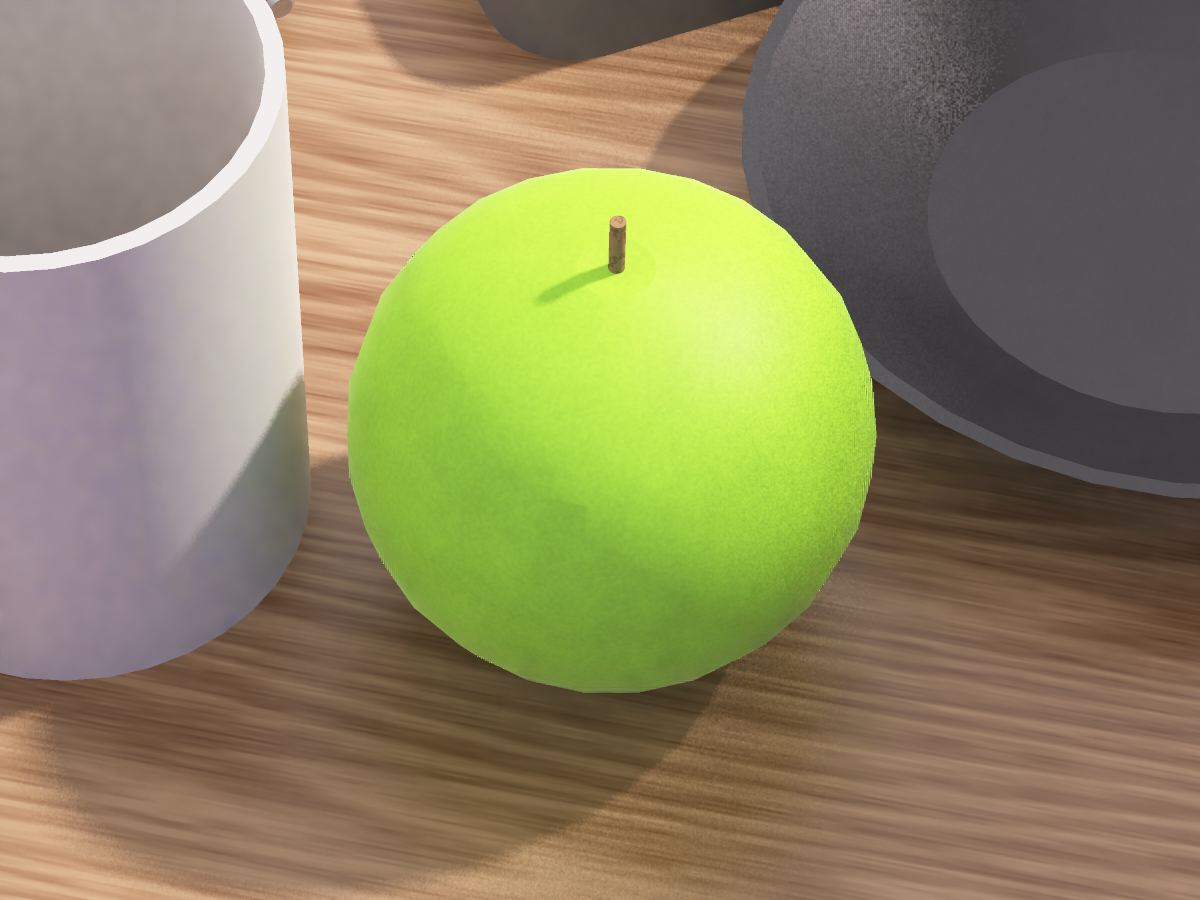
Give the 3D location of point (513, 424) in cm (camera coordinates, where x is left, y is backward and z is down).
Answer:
(1.3, -57.3, -0.4)

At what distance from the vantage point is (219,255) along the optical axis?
0.567 metres

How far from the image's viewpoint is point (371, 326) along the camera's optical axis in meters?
0.602

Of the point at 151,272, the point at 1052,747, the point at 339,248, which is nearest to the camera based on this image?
the point at 151,272

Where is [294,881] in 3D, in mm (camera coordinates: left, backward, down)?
(47, -602, 67)

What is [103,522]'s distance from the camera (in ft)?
1.954

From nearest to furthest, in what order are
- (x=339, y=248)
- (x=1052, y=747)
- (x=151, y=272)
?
(x=151, y=272) → (x=1052, y=747) → (x=339, y=248)

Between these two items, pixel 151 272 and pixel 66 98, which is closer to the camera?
pixel 151 272

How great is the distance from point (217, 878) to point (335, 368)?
0.104 m

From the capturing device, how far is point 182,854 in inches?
23.82

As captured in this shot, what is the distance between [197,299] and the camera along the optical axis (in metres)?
0.569

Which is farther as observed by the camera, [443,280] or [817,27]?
[817,27]

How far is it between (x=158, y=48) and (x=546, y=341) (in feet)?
0.284

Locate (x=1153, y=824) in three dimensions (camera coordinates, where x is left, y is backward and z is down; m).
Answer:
(-0.087, -0.612, 0.059)

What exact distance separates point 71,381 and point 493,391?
62 millimetres

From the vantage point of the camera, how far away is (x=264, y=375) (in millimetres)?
598

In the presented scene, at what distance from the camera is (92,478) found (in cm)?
58.7

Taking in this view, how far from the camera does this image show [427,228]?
27.09 inches

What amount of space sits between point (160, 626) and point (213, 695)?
0.047ft

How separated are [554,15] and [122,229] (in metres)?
0.100

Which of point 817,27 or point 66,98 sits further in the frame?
point 817,27

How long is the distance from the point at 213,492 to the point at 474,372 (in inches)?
2.07

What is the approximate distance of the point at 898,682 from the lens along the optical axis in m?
0.628
